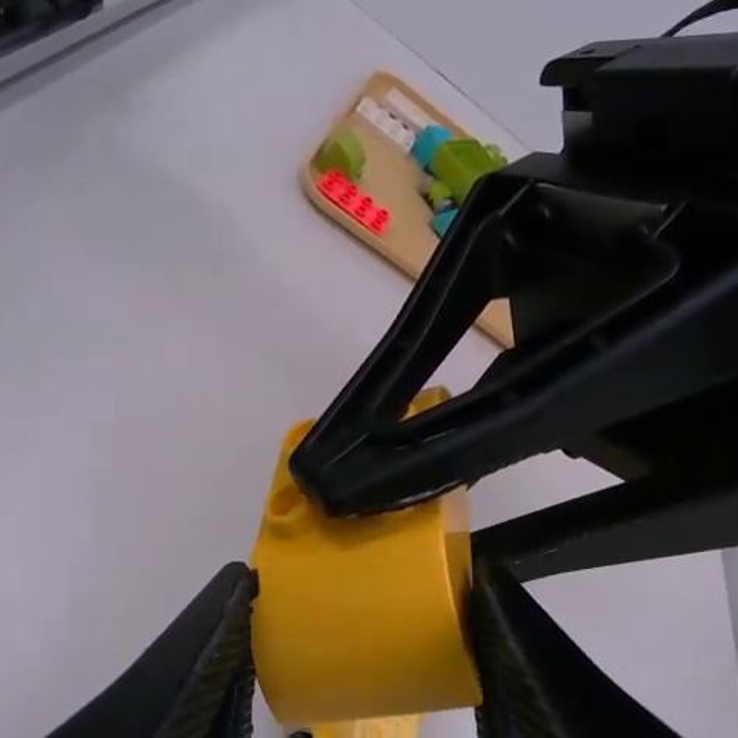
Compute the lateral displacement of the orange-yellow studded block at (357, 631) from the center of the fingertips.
About 0.1cm to the left, I think.

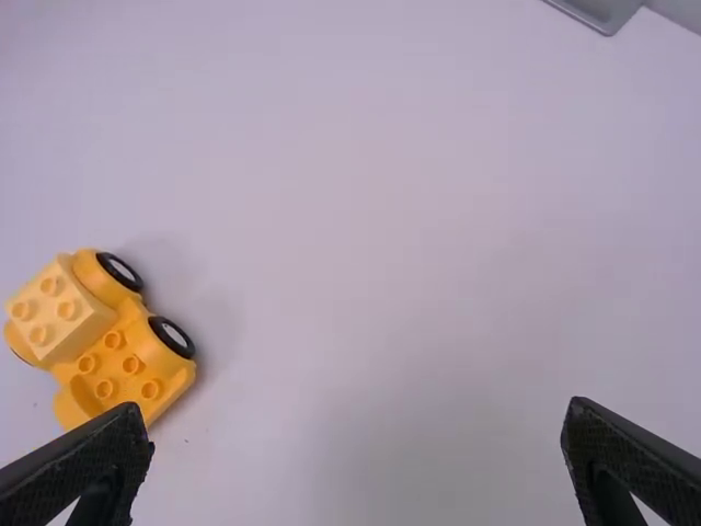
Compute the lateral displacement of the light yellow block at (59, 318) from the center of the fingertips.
About 13.1cm to the left, I think.

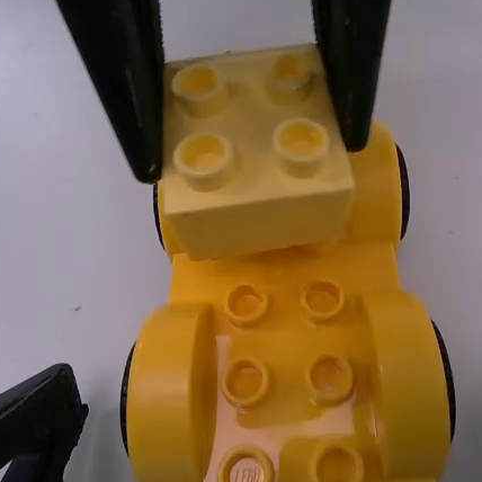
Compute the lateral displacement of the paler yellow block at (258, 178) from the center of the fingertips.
About 0.6cm to the left, I think.

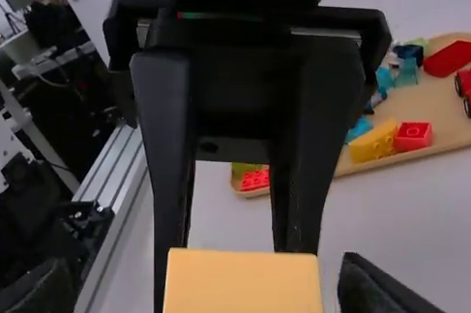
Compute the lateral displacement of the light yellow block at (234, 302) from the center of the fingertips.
About 0.6cm to the right, I think.

